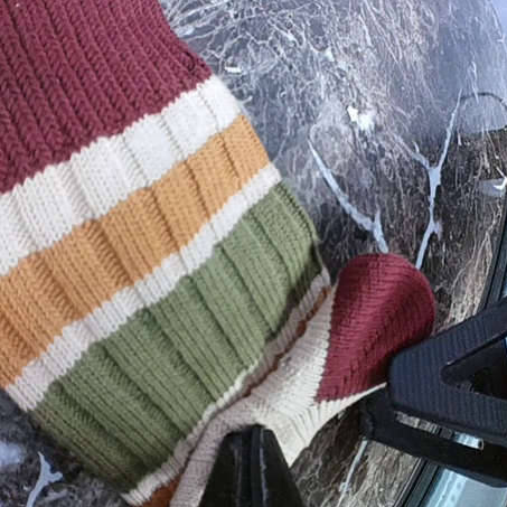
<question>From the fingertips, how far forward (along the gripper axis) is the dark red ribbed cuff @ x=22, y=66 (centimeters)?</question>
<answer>0.6 cm</answer>
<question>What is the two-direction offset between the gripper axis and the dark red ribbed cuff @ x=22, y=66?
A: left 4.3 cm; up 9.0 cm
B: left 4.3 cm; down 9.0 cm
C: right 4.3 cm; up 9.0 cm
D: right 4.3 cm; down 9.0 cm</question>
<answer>A</answer>
